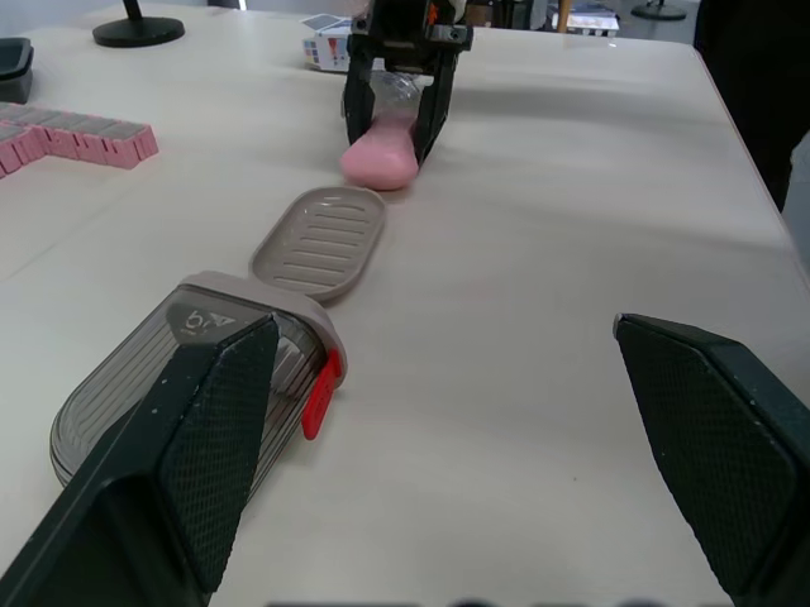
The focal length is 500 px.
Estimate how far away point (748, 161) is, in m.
0.35
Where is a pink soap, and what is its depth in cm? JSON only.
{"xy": [381, 161], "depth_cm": 29.7}
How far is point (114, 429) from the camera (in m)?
0.06
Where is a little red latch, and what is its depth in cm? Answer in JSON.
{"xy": [319, 401], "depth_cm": 16.4}
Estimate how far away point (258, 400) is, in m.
0.09
